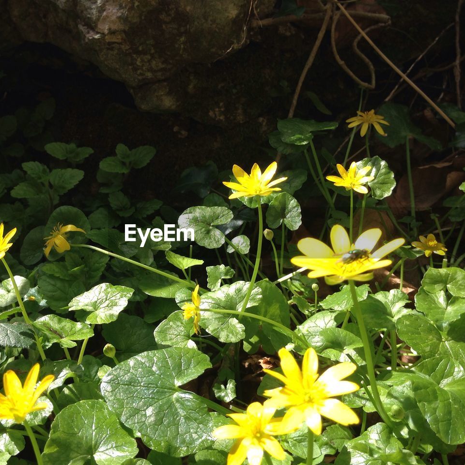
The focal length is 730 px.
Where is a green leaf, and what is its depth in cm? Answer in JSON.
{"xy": [162, 398], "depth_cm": 27.6}
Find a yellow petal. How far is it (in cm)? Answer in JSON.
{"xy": [314, 248], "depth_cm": 24.7}
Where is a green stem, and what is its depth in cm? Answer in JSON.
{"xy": [367, 354], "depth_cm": 25.2}
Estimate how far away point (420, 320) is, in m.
0.297
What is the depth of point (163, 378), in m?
0.281
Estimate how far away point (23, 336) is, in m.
0.306
